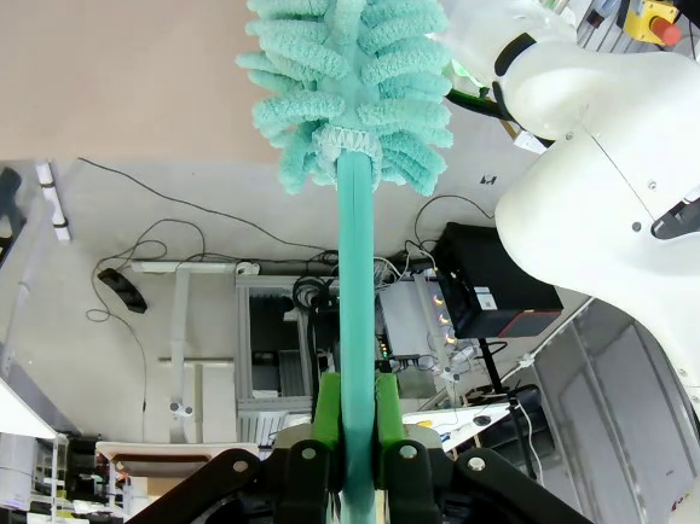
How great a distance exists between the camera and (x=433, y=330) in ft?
6.59

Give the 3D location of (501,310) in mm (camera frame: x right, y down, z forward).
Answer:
(619, 198, 1720)

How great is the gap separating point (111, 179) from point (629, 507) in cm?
369.2

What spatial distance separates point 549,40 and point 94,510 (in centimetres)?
524.1

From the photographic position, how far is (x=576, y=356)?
10.028ft

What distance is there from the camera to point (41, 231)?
1.62 metres

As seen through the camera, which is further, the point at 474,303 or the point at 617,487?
the point at 617,487

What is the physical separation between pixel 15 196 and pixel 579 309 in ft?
11.46

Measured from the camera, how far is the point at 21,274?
180.2cm

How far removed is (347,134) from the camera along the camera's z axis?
12.1cm

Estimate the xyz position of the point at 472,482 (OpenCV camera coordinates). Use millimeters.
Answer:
(29, 53, 93)

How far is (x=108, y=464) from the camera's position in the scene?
3952mm

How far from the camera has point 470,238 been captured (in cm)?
194.1

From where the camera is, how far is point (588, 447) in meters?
2.87

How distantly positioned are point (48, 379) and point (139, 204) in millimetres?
2144

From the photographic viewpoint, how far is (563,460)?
310.7 cm

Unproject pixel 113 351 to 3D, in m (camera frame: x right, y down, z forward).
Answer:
(-1.525, 0.569, 2.503)

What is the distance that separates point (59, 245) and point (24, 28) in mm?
1724

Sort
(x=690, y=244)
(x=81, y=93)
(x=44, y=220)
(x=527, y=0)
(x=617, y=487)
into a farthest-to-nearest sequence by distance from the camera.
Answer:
1. (x=617, y=487)
2. (x=44, y=220)
3. (x=527, y=0)
4. (x=81, y=93)
5. (x=690, y=244)

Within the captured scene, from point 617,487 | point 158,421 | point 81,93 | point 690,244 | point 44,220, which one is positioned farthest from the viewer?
point 158,421

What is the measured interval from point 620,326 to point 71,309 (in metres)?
3.50

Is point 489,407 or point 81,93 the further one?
point 489,407

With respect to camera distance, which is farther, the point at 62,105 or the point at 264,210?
the point at 264,210
